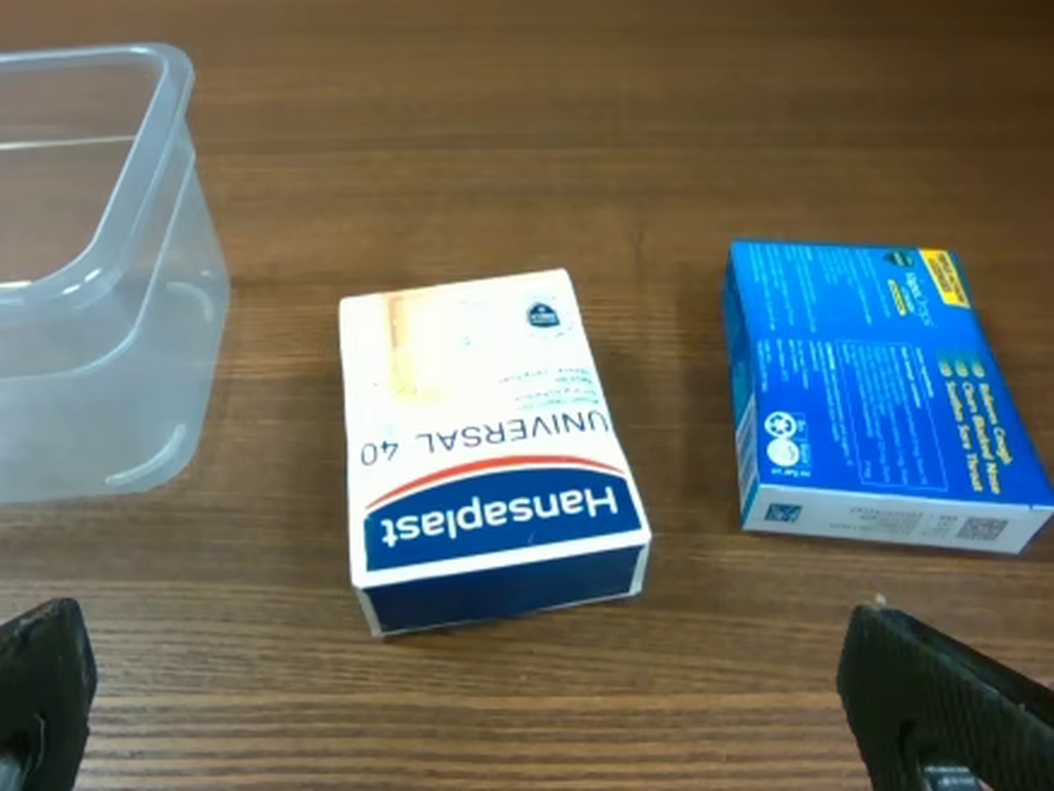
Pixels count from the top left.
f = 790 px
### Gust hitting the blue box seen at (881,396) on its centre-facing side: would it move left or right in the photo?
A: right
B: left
A

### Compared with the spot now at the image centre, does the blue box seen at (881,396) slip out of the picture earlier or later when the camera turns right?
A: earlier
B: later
B

